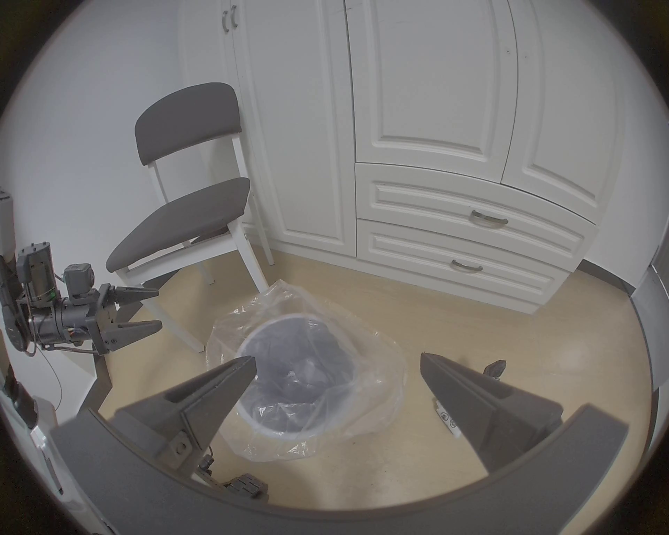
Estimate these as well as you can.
Question: What's the depth to pixel 170,209? No need to be exact. Write numbers in words.
Answer: forty-one centimetres

Question: From this vantage point, how far off is pixel 450,149? No need to be exact. Write numbers in words.
Answer: thirty-five centimetres

Question: I'd like to know the distance between pixel 340,246 and pixel 232,182. No need to be exact. Write numbers in words.
Answer: forty-five centimetres

Question: In terms of distance from the camera, does pixel 297,160 exceed pixel 338,135? Reply YES or NO.
Answer: YES

Question: Check whether the distance from the camera to pixel 288,181 exceeds 49 centimetres. Reply YES or NO.
Answer: YES

Question: distance from pixel 450,149 to pixel 288,181? No need to be exact. Write numbers in words.
Answer: fifty-three centimetres

Question: How far from the camera would you say pixel 232,182 is? No need to be exact. Write numbers in words.
Answer: forty-nine centimetres

Question: What is the distance between the camera and pixel 340,246? No need to be exact. Write numbers in words.
Answer: seventy-two centimetres

